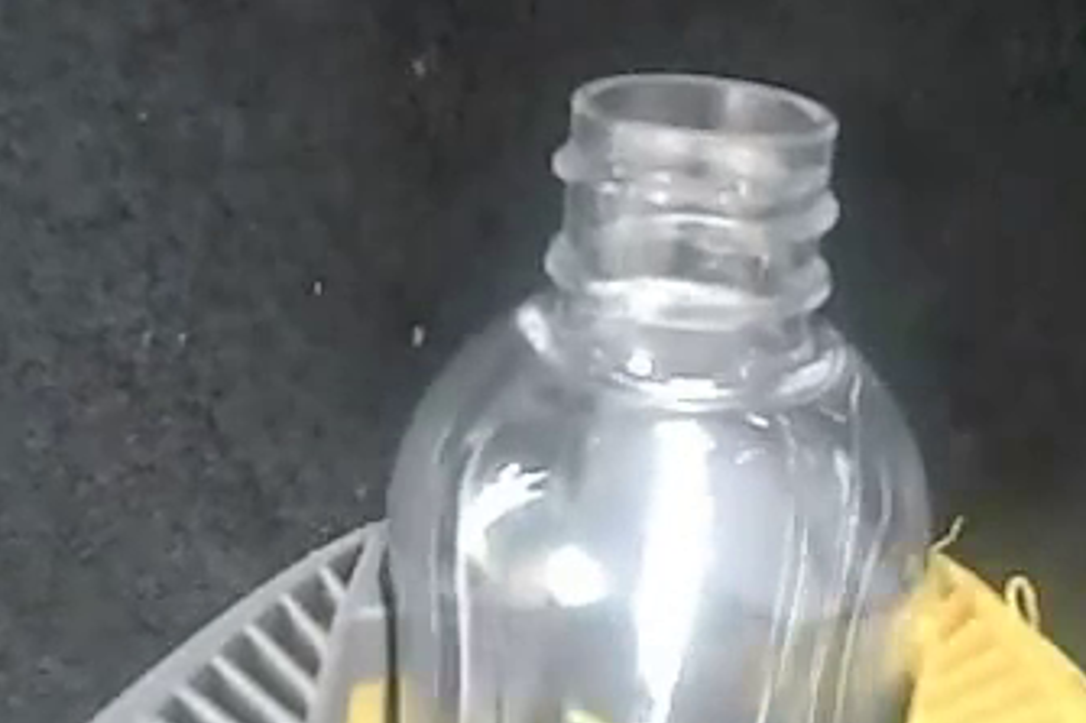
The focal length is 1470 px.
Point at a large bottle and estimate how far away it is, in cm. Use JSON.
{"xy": [656, 507], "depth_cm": 10.6}
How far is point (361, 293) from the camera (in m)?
0.131
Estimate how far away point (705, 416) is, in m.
0.107
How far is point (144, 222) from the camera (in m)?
0.130
